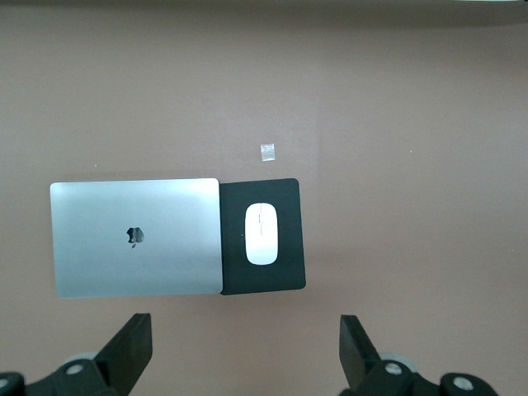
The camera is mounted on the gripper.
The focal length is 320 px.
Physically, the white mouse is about 11 cm in length.
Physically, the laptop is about 30 cm in length.
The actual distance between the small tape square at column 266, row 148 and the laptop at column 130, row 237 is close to 29 cm.
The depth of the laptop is 57 cm.
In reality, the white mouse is 6 cm wide.
